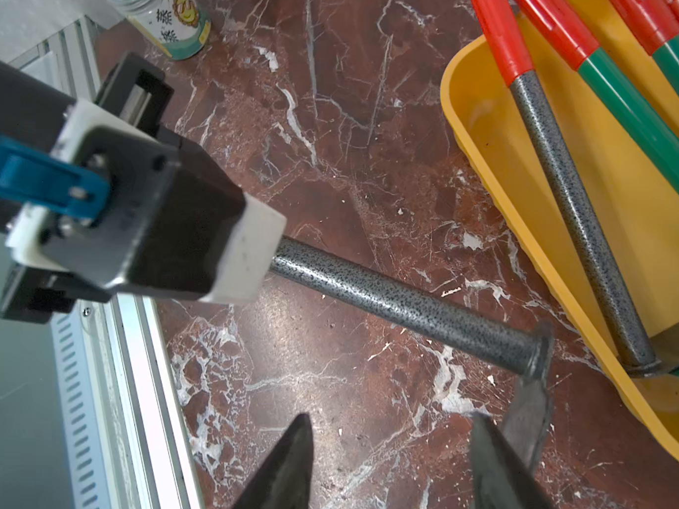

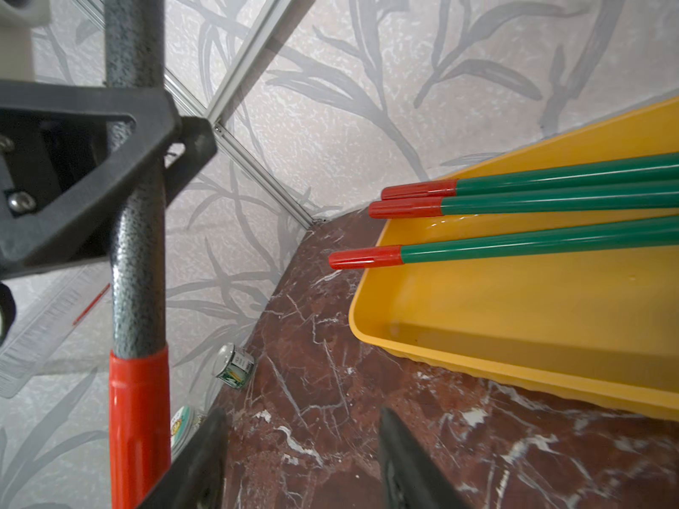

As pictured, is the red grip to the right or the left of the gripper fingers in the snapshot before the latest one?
Right.
